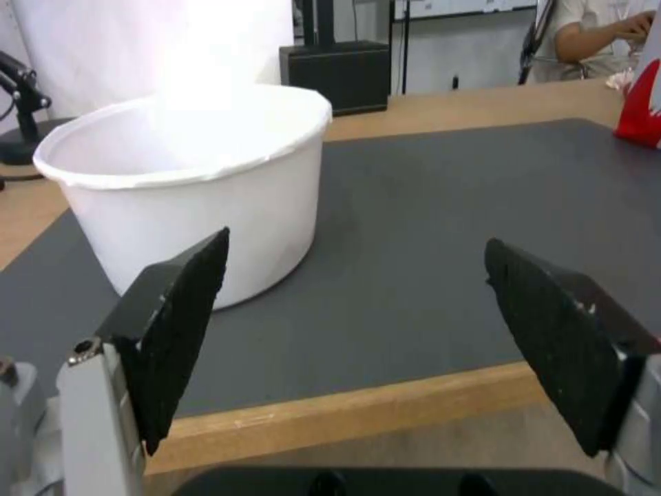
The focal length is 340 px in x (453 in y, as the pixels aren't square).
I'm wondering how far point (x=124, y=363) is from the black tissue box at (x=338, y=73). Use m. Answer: About 0.599m.
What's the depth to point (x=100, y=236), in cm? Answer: About 21.7cm.
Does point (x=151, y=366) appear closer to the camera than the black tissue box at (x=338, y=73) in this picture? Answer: yes
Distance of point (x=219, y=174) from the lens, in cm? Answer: It's roughly 19.1cm from the lens.
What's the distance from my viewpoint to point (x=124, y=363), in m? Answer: Around 0.076m.
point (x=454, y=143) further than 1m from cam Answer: no
